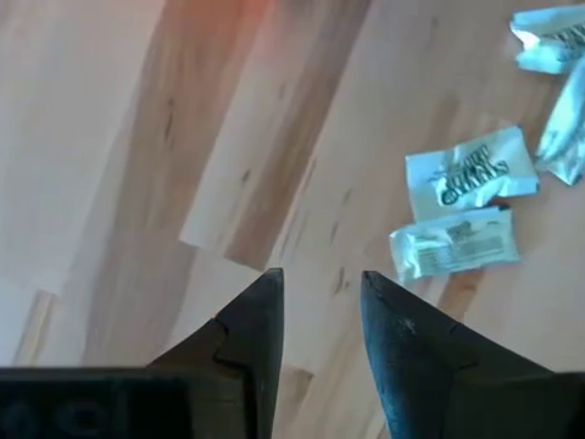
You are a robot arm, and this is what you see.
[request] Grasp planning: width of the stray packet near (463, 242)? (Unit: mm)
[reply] 27
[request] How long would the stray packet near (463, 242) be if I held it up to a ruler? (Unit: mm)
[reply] 60
